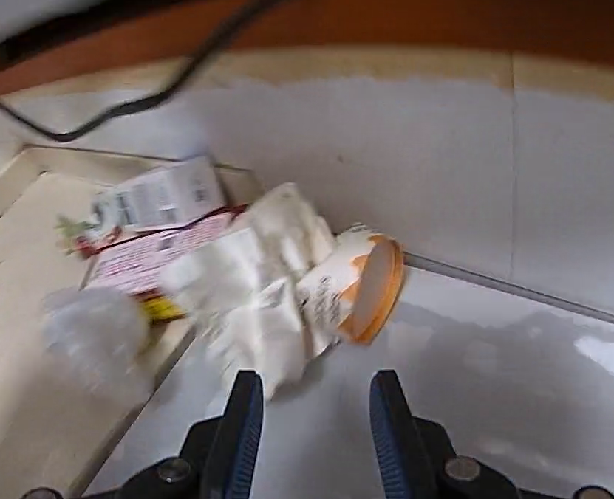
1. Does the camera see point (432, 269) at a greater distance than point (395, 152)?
Yes.
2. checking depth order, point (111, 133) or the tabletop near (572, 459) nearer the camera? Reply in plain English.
The tabletop near (572, 459) is the nearer one.
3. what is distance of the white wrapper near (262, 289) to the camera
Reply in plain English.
19.2 centimeters or so.
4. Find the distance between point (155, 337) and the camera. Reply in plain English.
I'd say 25.1 centimeters.
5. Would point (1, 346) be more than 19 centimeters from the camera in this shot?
Yes.
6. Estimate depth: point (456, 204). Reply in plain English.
Roughly 18.6 centimeters from the viewpoint.
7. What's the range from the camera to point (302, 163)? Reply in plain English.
Around 22.5 centimeters.
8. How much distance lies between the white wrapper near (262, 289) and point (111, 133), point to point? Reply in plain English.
I get 21.8 centimeters.
